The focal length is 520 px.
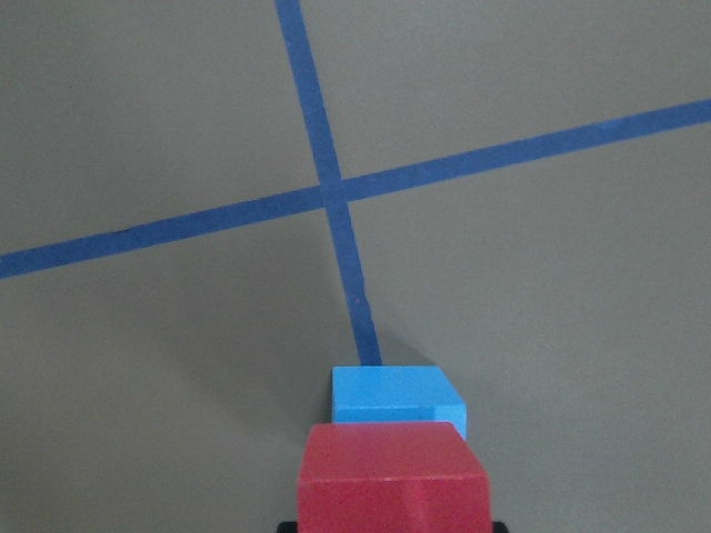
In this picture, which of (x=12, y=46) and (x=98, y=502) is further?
(x=98, y=502)

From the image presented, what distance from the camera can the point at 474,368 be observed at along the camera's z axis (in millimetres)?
242

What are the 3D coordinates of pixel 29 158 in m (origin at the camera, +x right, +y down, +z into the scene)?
(-0.141, -0.048, 0.222)

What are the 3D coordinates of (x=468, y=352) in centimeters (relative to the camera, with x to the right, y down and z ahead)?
(5.3, 3.9, 24.1)

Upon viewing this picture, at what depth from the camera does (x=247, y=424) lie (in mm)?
240

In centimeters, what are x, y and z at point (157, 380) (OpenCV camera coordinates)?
(-9.1, 5.1, 23.6)

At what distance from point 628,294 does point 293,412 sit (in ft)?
0.544

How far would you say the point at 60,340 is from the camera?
232mm

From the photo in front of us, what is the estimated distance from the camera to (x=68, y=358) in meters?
0.233

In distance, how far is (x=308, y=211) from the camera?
23.0 centimetres

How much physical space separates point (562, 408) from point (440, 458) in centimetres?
12.6

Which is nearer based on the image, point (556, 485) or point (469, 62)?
point (469, 62)

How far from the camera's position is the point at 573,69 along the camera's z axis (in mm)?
229

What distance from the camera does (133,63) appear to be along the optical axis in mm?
219

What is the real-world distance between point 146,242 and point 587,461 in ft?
0.761

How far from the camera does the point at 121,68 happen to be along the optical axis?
0.219 m

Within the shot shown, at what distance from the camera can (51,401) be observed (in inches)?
9.24

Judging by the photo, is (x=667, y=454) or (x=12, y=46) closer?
(x=12, y=46)

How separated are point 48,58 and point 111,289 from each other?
0.333 feet

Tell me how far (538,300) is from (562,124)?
8.0 centimetres

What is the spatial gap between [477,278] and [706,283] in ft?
0.360
